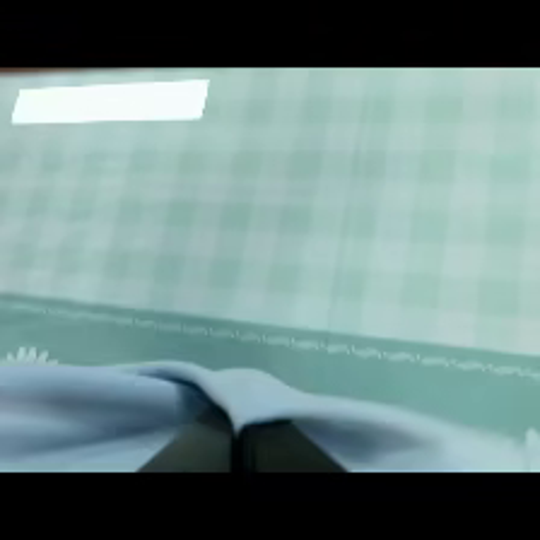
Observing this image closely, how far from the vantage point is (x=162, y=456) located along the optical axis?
0.453ft

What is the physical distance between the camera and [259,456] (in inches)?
5.84
